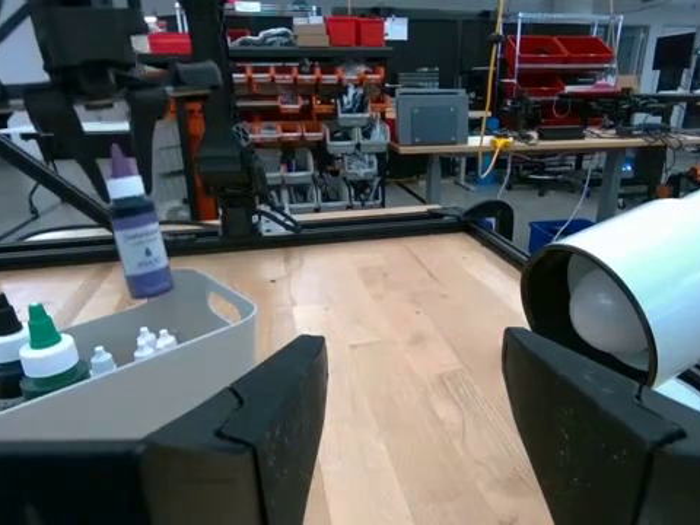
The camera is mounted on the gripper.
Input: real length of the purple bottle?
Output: 4.7 in.
